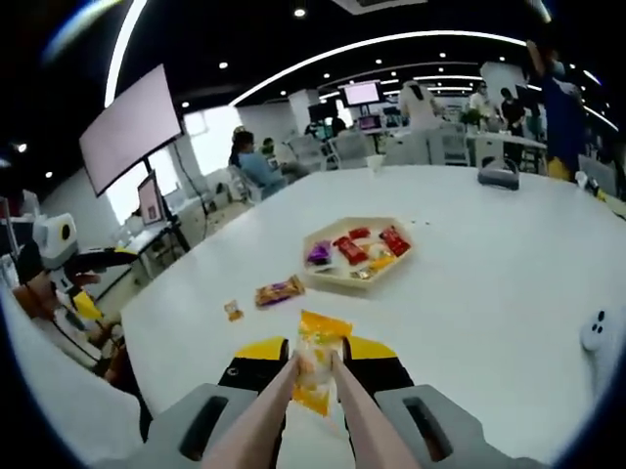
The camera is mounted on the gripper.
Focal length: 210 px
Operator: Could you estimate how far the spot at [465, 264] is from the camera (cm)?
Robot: It's roughly 26.7 cm from the lens.
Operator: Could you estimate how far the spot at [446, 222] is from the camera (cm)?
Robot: It's roughly 37.4 cm from the lens.
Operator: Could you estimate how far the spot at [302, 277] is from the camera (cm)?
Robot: It's roughly 35.9 cm from the lens.
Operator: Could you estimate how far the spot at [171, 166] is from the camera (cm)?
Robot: It's roughly 350.0 cm from the lens.
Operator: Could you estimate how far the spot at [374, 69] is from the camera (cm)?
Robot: It's roughly 381.3 cm from the lens.
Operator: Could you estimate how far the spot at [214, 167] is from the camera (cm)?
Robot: It's roughly 425.2 cm from the lens.
